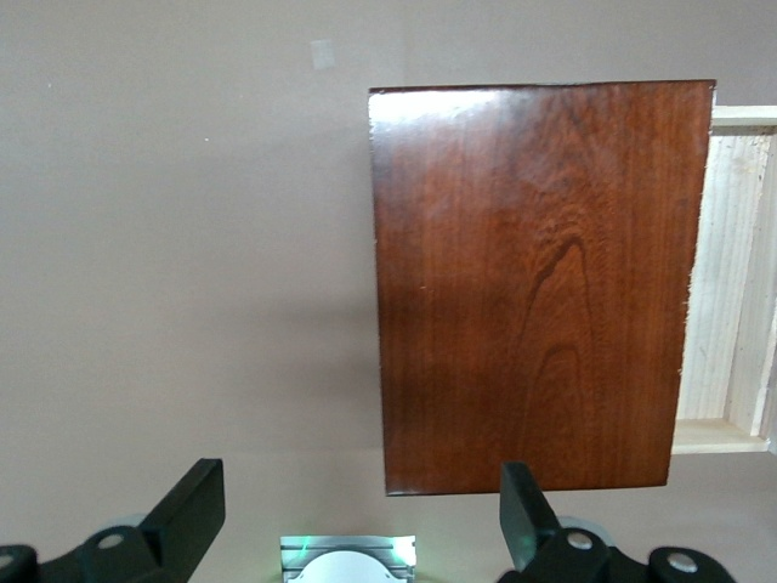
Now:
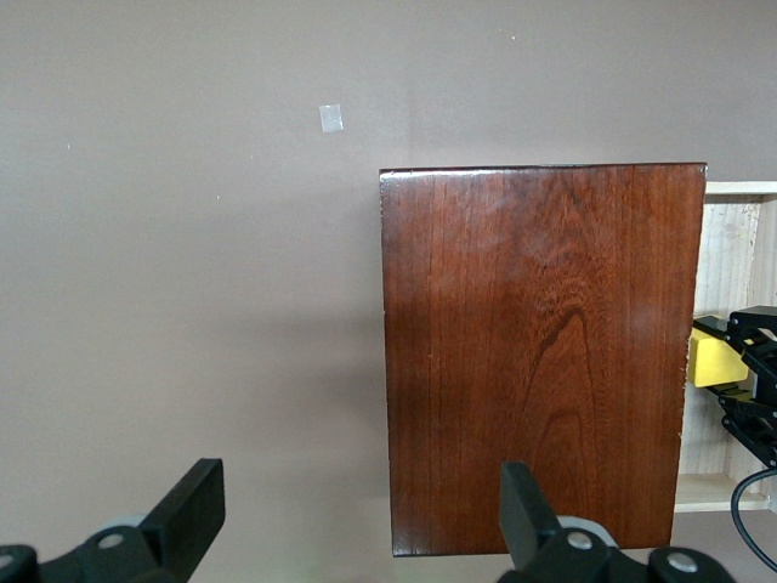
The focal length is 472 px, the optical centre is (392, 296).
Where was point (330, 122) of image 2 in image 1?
[322, 58]
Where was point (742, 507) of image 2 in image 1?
[741, 449]
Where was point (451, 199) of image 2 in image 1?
[444, 120]
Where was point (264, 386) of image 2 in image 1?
[257, 336]
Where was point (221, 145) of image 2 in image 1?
[208, 83]
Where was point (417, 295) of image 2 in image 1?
[408, 223]
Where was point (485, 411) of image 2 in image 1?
[479, 345]
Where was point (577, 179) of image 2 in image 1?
[577, 98]
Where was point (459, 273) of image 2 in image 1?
[453, 200]
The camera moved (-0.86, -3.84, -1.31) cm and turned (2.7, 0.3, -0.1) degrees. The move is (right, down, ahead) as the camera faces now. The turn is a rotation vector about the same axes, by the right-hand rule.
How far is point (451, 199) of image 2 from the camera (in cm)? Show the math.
Match in image 1: (444, 120)
Lens distortion: small
With the camera's turn undone = (444, 120) rotated by (-2.7, -0.3, 0.1) degrees = (441, 145)
Disparity in y = 145 − 199 = -54 px
Pixels from centre = 145 − 296 = -151 px
Depth = (focal length × move down − pixels from centre × move ahead) / disparity = (472 × (-3.84) − (-151) × (-1.31)) / (-54) = (-1812.48 − 197.81) / (-54) = -2010.29 / (-54) = 37.2 cm
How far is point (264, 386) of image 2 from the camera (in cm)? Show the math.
Match in image 1: (257, 336)
Lens distortion: small
With the camera's turn undone = (257, 336) rotated by (-2.7, -0.3, 0.1) degrees = (254, 358)
Disparity in y = 358 − 386 = -28 px
Pixels from centre = 358 − 296 = 62 px
Depth = (focal length × move down − pixels from centre × move ahead) / disparity = (472 × (-3.84) − 62 × (-1.31)) / (-28) = (-1812.48 − (-81.22)) / (-28) = -1731.26 / (-28) = 61.8 cm
